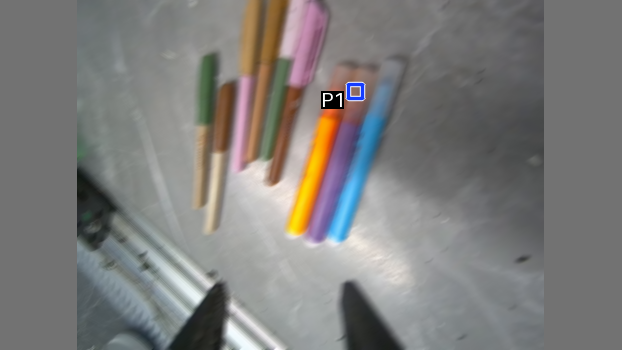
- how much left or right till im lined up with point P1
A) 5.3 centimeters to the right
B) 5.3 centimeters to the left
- A
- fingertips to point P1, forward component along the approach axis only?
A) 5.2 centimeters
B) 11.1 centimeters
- B
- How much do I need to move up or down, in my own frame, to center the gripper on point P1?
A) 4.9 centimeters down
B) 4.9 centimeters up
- B
